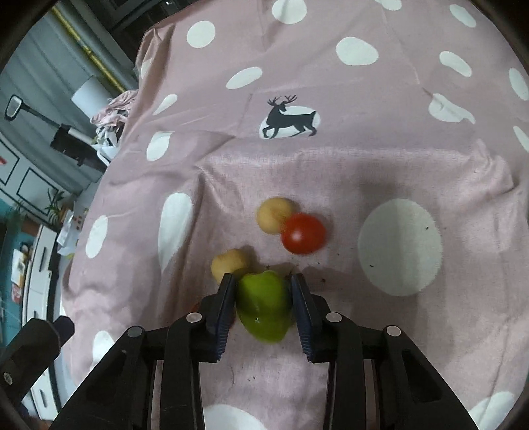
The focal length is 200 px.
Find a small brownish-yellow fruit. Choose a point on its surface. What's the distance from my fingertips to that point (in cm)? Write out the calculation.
Where the fingertips would meet: at (265, 283), depth ≈ 12.9 cm
Small brownish-yellow fruit: at (274, 211), depth ≈ 13.5 cm
Forward = object depth - fingertip depth = 13.5 - 12.9 = 0.6 cm
Right of the fingertips ≈ 0.6 cm
Down from the fingertips ≈ -4.7 cm
Straight-line distance = √(forward² + right² + down²) = √(0.6² + 0.6² + (-4.7)²) = 4.8 cm
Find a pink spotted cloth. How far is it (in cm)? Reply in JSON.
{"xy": [408, 112], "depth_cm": 14.8}
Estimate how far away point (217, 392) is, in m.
0.109
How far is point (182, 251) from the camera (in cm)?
13.9
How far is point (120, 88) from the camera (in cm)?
63.9
